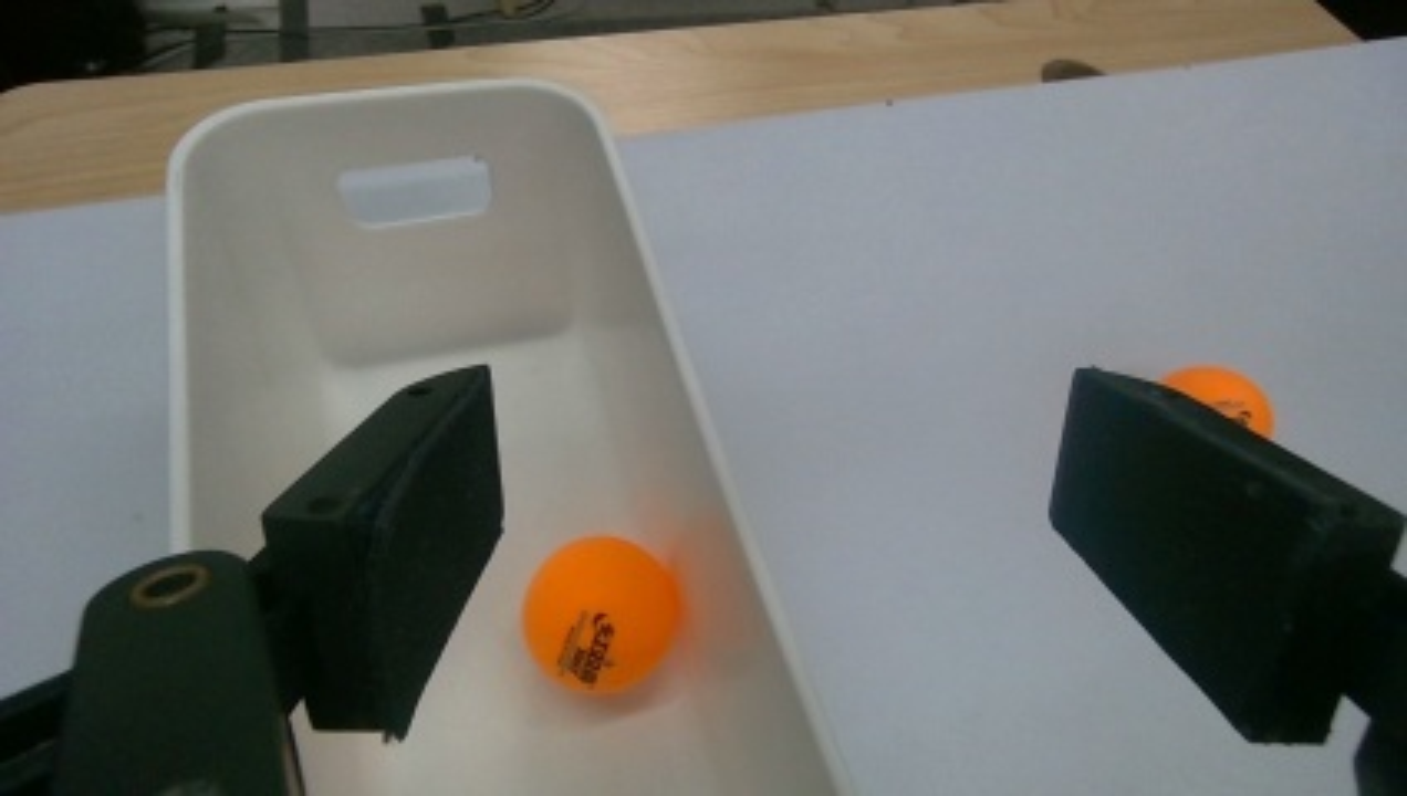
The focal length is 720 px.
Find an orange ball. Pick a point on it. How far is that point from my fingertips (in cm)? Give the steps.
Where the fingertips would meet: at (767, 411), depth ≈ 11.2 cm
Orange ball: at (602, 595), depth ≈ 18.1 cm
Ahead = object depth - fingertip depth = 18.1 - 11.2 = 6.9 cm
Right of the fingertips ≈ -3.5 cm
Down from the fingertips ≈ 4.8 cm
Distance = √(ahead² + right² + down²) = √(6.9² + (-3.5)² + 4.8²) = 9.1 cm
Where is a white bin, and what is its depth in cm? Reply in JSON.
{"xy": [406, 243], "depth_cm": 21.4}
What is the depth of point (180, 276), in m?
0.143
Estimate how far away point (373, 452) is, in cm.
7.5
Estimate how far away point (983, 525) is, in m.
0.247
